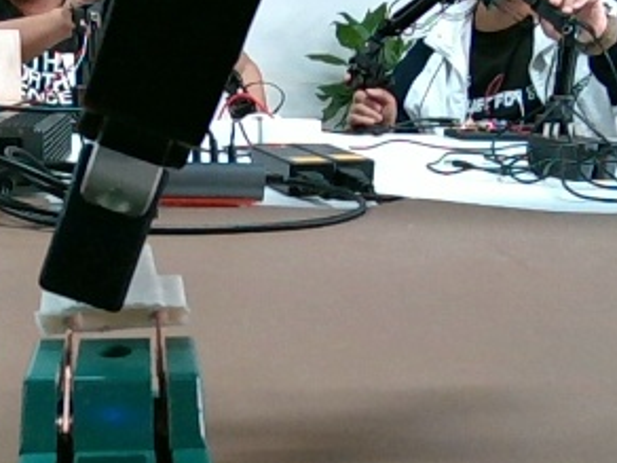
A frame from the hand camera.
<question>Please report the distance between the lens and the spot at pixel 391,360.
a. 13 in b. 6 in c. 1 in d. 3 in</question>
<answer>a.</answer>
<question>Please report the distance between the lens and the spot at pixel 197,375.
a. 7 in b. 12 in</question>
<answer>a.</answer>
<question>Please report the distance between the lens and the spot at pixel 358,432.
a. 23 in b. 49 in c. 11 in d. 5 in</question>
<answer>c.</answer>
